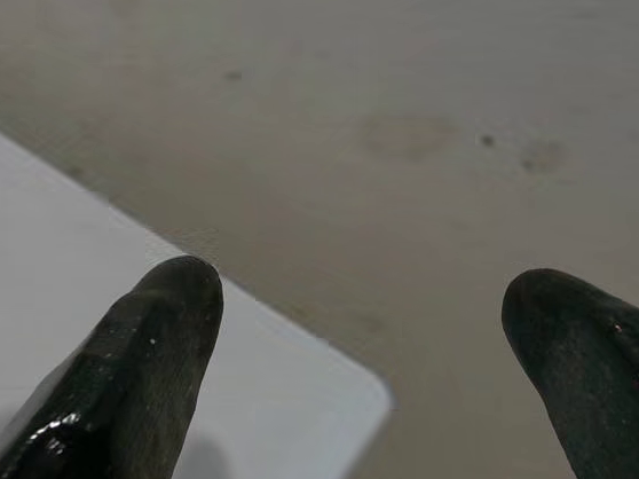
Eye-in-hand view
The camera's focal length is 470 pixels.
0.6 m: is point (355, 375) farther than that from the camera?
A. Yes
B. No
B.
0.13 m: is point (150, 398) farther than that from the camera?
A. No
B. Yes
A.
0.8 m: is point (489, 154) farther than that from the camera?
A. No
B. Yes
A.
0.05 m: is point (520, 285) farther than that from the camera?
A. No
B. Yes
B.
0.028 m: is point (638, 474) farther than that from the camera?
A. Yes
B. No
A.
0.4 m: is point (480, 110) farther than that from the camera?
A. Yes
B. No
B.
